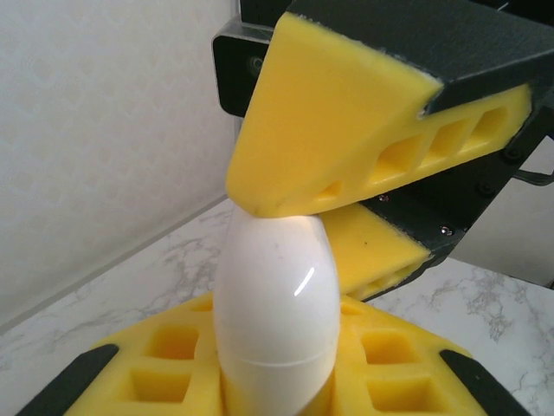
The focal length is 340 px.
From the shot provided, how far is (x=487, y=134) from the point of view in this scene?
7.1 centimetres

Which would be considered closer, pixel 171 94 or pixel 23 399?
pixel 23 399

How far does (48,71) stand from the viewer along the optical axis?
462 mm

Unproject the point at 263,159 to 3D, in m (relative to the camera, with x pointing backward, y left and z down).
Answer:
(-0.063, 0.002, -0.009)

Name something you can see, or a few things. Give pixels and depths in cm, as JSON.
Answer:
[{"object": "white case", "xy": [278, 295], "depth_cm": 5.4}]

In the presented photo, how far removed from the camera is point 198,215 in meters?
0.806

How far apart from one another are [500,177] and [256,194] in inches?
3.58

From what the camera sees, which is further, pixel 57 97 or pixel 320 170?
pixel 57 97

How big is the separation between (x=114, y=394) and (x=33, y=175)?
55.0 centimetres

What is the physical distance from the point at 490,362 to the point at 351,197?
0.526m

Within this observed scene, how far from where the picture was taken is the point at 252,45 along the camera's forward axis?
0.456 ft

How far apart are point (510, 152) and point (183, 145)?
0.690m

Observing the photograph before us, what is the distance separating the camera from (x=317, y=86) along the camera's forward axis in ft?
0.191

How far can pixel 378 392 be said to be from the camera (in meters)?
0.054

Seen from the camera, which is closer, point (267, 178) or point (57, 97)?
point (267, 178)

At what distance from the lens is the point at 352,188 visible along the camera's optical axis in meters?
0.062

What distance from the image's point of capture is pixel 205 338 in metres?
0.065

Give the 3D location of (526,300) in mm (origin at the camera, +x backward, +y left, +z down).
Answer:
(-562, -423, 156)
